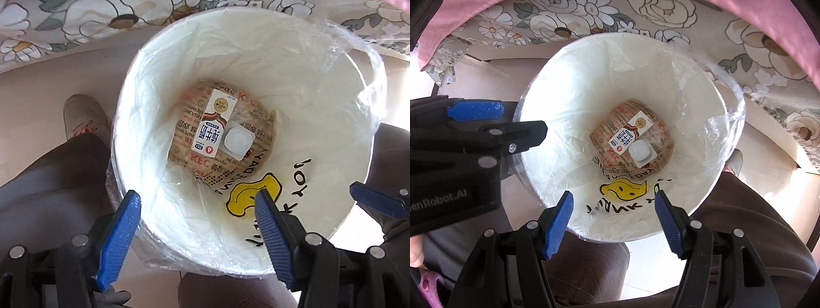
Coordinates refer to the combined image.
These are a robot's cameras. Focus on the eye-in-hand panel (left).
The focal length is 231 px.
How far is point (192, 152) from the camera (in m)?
0.424
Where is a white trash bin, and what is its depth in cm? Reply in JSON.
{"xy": [343, 97], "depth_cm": 20.1}
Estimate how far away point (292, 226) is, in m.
0.087
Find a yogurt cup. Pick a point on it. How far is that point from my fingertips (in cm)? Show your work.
Where the fingertips would meet: at (199, 197), depth ≈ 13.1 cm
Yogurt cup: at (237, 143), depth ≈ 41.6 cm
Forward = object depth - fingertip depth = 41.6 - 13.1 = 28.5 cm
Right of the fingertips ≈ 6.9 cm
Down from the fingertips ≈ -2.3 cm
Total distance = √(forward² + right² + down²) = √(28.5² + 6.9² + (-2.3)²) = 29.4 cm
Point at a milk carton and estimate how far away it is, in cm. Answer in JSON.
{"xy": [212, 128], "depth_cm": 41.8}
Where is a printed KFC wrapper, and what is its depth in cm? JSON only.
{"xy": [187, 132], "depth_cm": 42.4}
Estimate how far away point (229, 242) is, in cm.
22.4
